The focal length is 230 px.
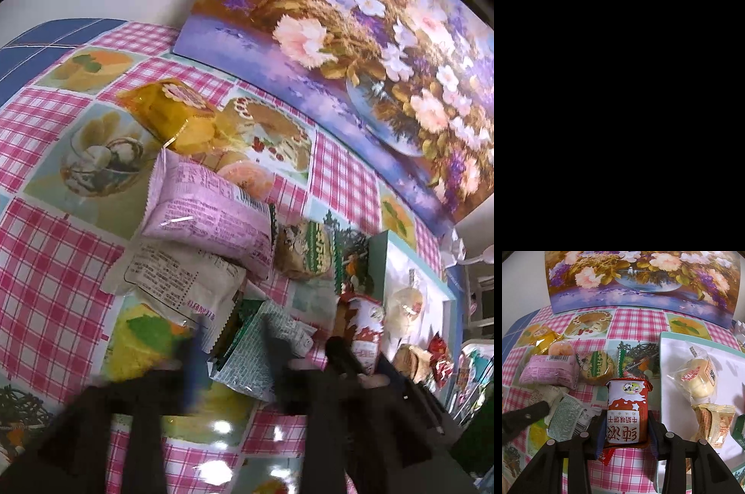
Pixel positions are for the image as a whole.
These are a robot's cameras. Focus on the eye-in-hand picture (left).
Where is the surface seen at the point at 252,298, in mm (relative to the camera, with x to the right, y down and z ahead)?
(3, 36, 159)

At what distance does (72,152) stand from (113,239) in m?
0.094

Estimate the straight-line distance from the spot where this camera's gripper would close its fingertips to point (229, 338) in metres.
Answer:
0.034

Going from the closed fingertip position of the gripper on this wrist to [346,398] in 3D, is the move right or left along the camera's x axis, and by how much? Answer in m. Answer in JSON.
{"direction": "right", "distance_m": 0.046}

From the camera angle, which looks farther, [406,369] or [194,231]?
[406,369]

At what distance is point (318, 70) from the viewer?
0.234m

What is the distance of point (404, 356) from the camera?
0.176 metres

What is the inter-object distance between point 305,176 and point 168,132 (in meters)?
0.150

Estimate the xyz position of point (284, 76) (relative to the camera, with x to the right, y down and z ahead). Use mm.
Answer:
(54, -230, 250)

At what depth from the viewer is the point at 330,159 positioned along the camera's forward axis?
0.278m

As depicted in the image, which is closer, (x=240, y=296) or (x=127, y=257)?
(x=127, y=257)

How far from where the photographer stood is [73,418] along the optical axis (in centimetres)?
4.4

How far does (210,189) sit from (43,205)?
13.5 cm

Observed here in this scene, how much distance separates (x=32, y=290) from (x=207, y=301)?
0.128 metres

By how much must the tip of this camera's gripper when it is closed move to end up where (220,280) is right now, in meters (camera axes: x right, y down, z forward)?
(-0.008, -0.021, 0.023)

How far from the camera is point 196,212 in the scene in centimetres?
12.3

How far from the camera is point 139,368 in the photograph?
12.7 centimetres

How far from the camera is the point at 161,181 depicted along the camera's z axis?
0.124 meters

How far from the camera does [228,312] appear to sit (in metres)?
0.150

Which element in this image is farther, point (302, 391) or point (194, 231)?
point (194, 231)

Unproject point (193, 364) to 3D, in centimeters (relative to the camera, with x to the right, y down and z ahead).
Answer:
(-2.2, 4.9, 8.7)

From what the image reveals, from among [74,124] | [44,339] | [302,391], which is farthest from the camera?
[74,124]

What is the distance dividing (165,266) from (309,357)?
0.141 metres

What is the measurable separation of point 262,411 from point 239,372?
0.061 metres

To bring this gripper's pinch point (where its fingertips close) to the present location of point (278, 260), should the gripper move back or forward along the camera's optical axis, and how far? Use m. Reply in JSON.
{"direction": "forward", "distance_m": 0.057}

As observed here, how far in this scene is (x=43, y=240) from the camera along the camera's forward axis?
0.120m

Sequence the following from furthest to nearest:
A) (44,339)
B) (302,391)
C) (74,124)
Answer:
(74,124)
(44,339)
(302,391)
